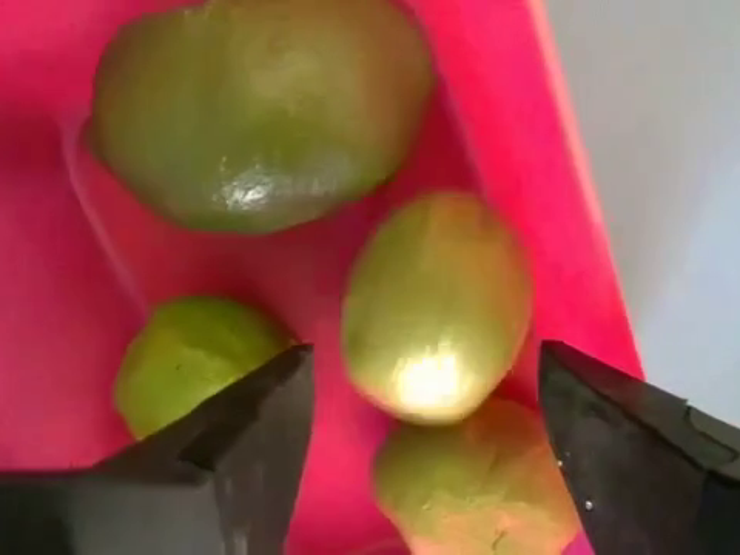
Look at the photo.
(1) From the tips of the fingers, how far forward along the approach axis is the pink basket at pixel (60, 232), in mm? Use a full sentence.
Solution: In the pointing direction, the distance still to close between the jaws and the pink basket at pixel (60, 232) is 35 mm.
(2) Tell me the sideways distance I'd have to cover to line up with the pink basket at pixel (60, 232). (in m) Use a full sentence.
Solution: The off-center distance of the pink basket at pixel (60, 232) from the gripper centerline is 0.101 m to the left.
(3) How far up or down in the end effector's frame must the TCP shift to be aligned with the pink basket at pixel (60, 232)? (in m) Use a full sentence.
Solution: The up/down offset of the pink basket at pixel (60, 232) from the tool axis, in the gripper's frame, is 0.020 m up.
